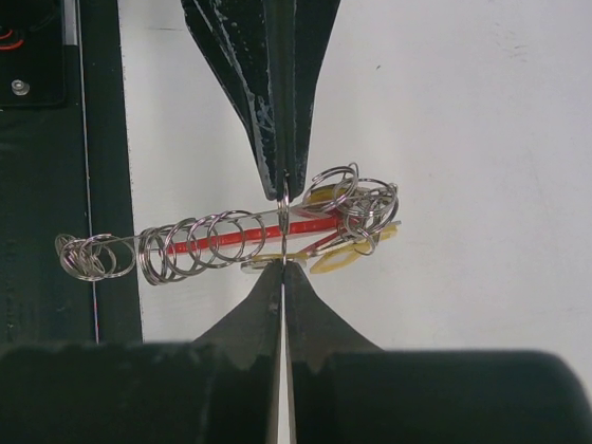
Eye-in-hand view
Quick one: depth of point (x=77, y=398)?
3.1 centimetres
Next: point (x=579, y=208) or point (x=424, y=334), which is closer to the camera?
Point (x=424, y=334)
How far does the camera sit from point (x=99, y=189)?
35.5 centimetres
